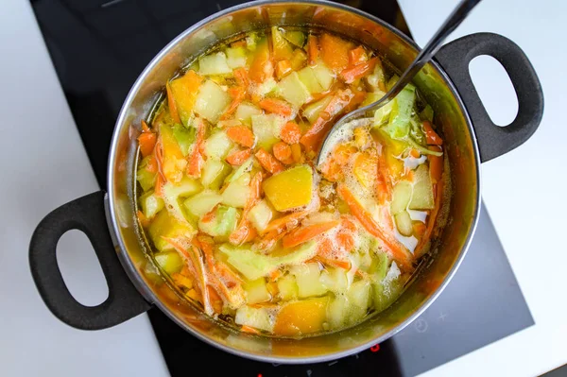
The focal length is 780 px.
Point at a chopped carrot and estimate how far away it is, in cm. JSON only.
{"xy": [374, 227], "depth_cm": 49.9}
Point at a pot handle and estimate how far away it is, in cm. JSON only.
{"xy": [107, 258], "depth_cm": 46.0}
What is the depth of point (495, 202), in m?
0.533
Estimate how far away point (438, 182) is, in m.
0.518
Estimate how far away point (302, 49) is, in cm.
51.8
